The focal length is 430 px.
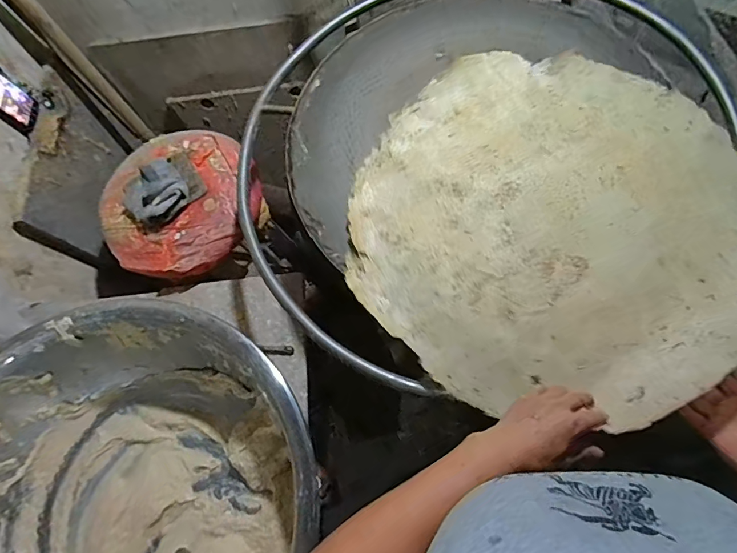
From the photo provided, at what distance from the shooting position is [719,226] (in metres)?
0.569

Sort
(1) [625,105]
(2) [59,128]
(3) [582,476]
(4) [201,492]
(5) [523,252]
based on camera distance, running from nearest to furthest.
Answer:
(3) [582,476]
(5) [523,252]
(1) [625,105]
(4) [201,492]
(2) [59,128]

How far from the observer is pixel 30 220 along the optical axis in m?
0.936

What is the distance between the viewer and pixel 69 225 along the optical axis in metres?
1.008

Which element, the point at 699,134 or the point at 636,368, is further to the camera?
the point at 699,134

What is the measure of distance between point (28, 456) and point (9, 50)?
806 millimetres

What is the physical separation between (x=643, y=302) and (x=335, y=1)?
911 mm

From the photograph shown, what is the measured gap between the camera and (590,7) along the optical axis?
3.084 feet

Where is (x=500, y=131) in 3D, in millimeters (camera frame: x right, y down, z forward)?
(212, -229, 667)

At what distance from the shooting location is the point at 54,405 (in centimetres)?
78.9

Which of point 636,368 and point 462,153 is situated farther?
point 462,153

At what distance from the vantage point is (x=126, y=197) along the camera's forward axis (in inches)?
35.18

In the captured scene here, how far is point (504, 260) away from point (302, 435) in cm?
37.0

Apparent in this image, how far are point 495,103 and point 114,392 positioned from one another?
84.4 cm

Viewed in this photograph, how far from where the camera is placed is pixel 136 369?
2.685ft

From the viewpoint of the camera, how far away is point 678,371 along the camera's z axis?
489 mm

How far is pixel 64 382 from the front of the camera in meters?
0.780

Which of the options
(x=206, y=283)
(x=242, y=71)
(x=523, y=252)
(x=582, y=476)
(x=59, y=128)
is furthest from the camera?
(x=242, y=71)

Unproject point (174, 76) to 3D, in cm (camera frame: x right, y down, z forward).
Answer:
(-48.3, -50.5, 114.2)

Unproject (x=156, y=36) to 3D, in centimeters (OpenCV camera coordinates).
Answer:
(-49.1, -56.1, 106.2)

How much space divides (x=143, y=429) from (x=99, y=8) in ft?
2.924

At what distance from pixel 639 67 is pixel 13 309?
3.754 ft

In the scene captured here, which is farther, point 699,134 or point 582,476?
point 699,134
